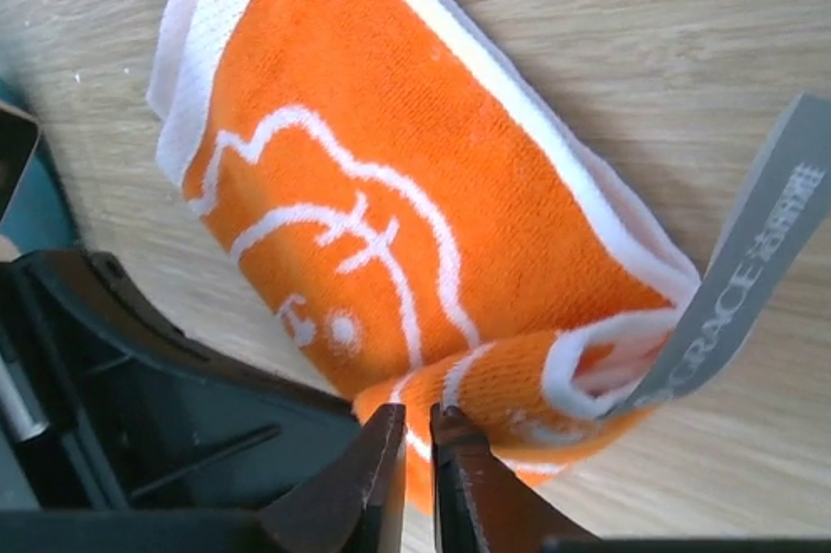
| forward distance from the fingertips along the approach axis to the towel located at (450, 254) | 2 in. |
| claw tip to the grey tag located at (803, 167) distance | 4 in. |
